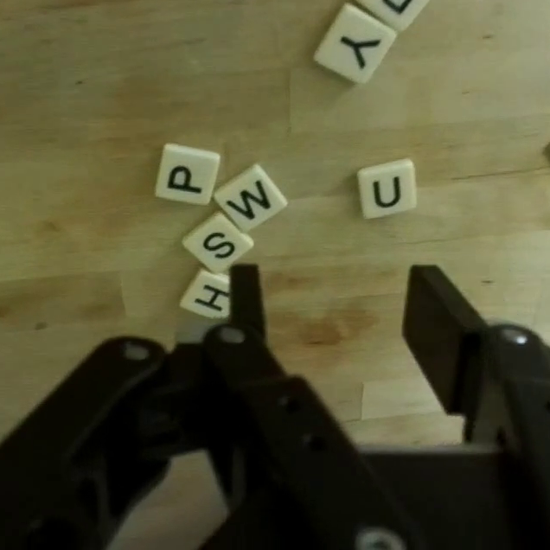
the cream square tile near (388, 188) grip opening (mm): 19
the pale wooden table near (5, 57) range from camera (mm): 187
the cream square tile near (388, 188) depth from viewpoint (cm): 21.7
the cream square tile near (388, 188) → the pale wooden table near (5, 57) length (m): 0.130
